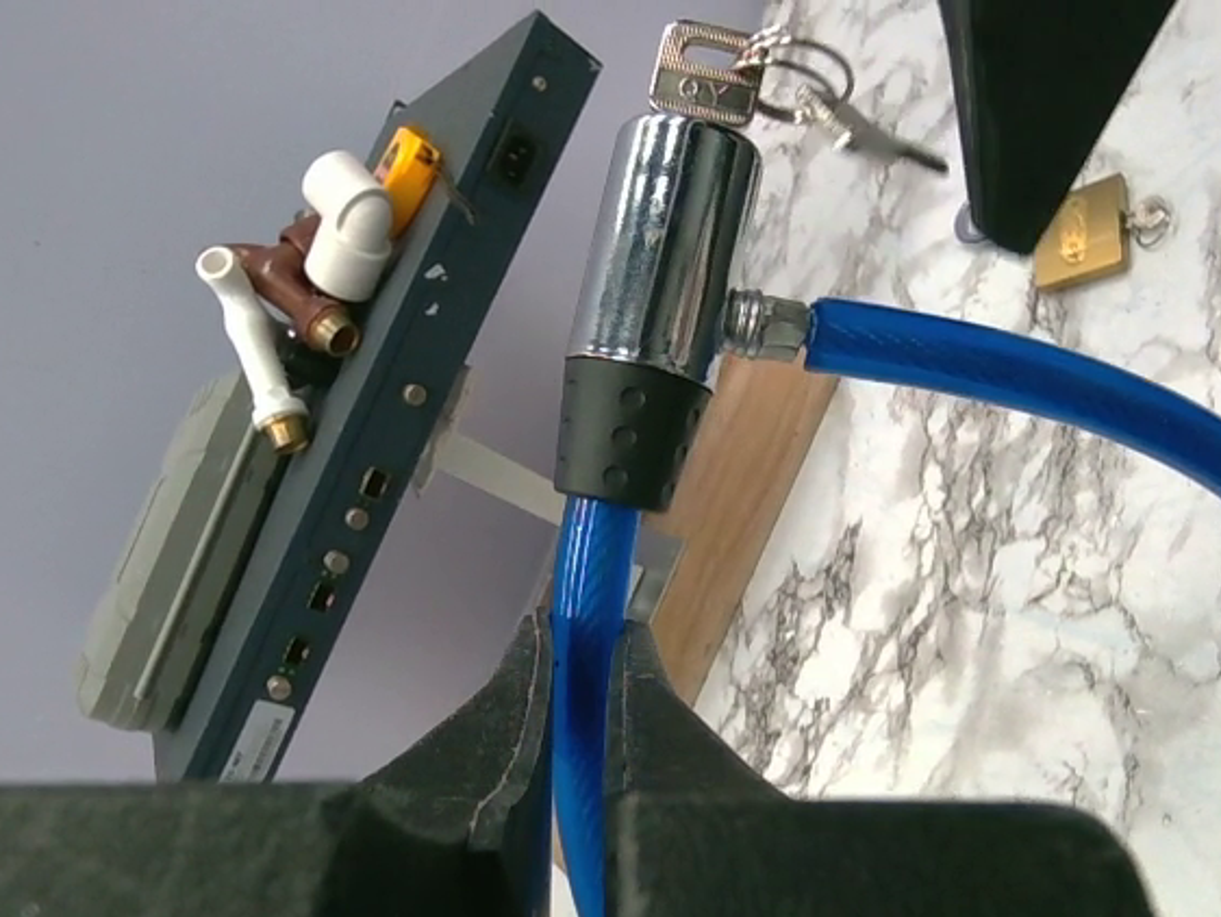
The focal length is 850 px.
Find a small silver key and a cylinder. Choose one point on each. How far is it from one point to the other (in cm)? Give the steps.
Small silver key: at (689, 88), depth ≈ 12.9 cm
Cylinder: at (683, 174), depth ≈ 12.7 cm
Gap across the image ≈ 1.4 cm
Depth gap = 12.9 - 12.7 = 0.2 cm
Straight-line distance = √(gap across the image² + depth gap²) = √(1.4² + 0.2²) = 1.4 cm
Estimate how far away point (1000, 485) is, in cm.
51.3
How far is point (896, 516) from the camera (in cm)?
56.0
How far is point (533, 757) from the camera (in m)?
0.087
